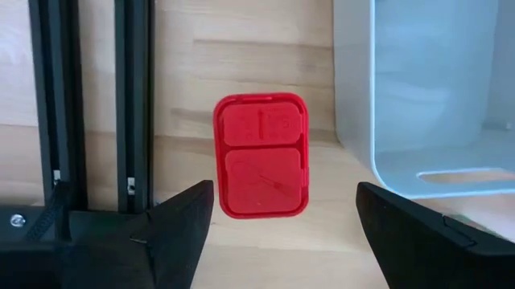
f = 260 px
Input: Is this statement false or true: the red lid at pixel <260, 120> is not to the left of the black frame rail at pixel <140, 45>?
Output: True
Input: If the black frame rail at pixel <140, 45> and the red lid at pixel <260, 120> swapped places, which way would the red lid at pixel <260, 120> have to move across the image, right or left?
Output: Left
